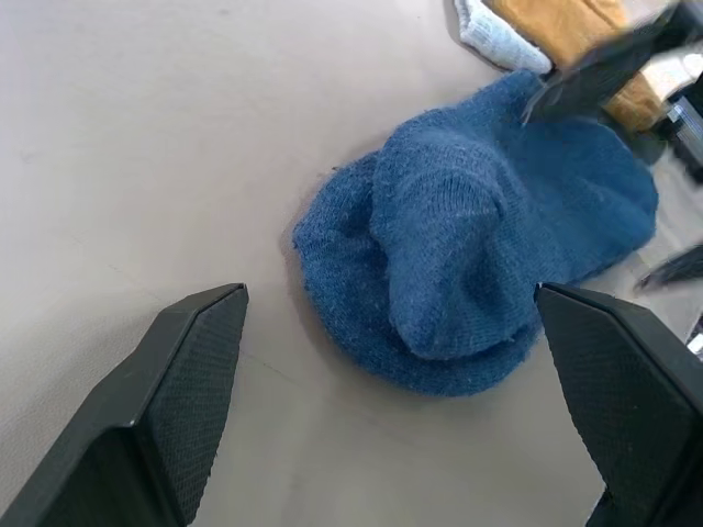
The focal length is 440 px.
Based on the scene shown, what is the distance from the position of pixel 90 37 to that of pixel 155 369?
0.099 meters

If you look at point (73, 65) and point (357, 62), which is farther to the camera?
point (357, 62)

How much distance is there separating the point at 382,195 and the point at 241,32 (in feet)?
0.263

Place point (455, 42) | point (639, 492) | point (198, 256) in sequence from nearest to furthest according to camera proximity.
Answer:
1. point (639, 492)
2. point (198, 256)
3. point (455, 42)

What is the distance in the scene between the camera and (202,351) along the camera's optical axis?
2.89 inches

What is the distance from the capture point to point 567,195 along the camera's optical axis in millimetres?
170

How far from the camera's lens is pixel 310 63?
15.0 cm

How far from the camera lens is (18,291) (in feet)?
0.277

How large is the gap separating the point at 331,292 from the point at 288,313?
0.012m

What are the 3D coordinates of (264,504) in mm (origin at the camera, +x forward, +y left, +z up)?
(90, 19, -50)

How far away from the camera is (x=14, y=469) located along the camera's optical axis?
75mm

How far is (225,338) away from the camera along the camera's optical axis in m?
0.083

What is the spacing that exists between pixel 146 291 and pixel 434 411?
0.079m

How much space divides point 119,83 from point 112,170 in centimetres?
2.7

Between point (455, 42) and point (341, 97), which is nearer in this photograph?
point (341, 97)

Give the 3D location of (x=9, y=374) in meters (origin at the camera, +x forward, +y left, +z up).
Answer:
(0.079, 0.064, -0.020)

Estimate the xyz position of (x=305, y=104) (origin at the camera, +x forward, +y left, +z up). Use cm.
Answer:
(14.1, 1.6, 5.3)

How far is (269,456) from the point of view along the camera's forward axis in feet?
0.310

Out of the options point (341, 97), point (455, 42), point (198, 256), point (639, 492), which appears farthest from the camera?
point (455, 42)

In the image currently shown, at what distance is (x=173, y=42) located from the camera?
0.126 metres

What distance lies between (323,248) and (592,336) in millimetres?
62

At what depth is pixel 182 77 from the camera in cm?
12.3

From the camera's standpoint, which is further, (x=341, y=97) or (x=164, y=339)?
(x=341, y=97)
